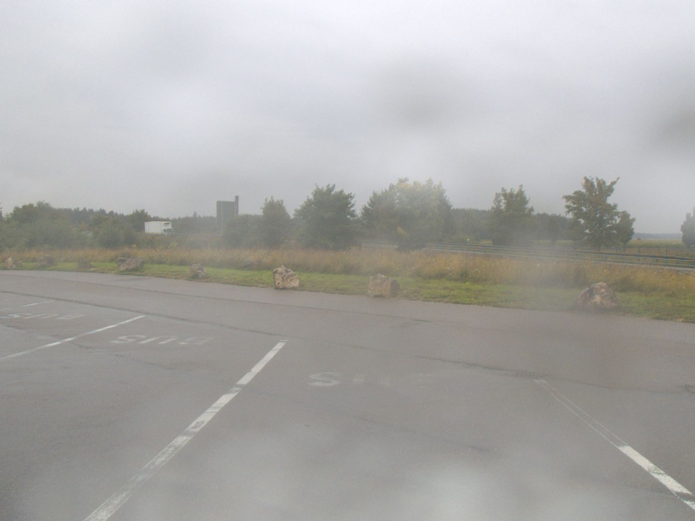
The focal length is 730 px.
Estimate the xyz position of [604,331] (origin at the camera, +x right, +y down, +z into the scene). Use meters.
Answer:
(4.63, 1.21, 12.96)

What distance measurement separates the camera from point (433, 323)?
46.8 ft

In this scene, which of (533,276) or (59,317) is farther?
(533,276)

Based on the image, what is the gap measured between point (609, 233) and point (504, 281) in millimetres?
48576

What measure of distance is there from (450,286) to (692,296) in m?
6.50

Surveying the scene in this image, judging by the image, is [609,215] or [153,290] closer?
[153,290]

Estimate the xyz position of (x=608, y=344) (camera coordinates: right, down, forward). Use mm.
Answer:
(4155, 1279, 11477)

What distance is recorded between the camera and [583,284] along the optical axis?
61.9ft

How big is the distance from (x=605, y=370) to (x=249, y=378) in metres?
4.53

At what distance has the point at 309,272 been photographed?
2682 cm

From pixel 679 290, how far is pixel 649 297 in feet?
3.36

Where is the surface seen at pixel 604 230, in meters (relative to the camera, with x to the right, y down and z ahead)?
(23.65, -2.61, 66.18)

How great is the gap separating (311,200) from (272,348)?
2541 inches

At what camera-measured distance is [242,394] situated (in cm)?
801

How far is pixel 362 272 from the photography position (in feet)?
82.3

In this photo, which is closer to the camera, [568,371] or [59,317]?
[568,371]

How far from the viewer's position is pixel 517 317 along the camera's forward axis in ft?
49.2

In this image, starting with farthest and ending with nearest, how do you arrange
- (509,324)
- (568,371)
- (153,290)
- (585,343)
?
1. (153,290)
2. (509,324)
3. (585,343)
4. (568,371)

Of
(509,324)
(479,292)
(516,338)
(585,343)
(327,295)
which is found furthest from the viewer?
(327,295)

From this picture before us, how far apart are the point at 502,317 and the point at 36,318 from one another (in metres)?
9.94

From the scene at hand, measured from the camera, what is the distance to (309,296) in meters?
20.8

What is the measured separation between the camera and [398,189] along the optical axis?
57.3 meters

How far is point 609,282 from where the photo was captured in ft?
60.5
